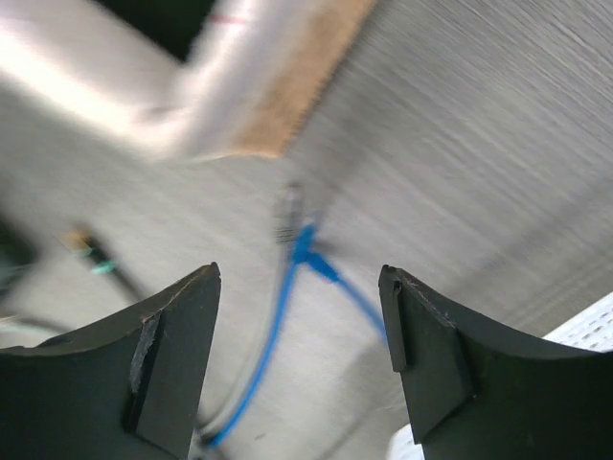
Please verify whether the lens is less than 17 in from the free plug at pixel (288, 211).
Yes
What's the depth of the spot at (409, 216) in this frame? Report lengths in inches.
11.0 in
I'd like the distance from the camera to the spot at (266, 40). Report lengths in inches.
3.9 in
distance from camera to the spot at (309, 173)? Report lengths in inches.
10.9 in
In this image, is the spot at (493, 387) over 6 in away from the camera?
No
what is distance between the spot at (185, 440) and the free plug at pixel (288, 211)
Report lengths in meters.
0.193 m
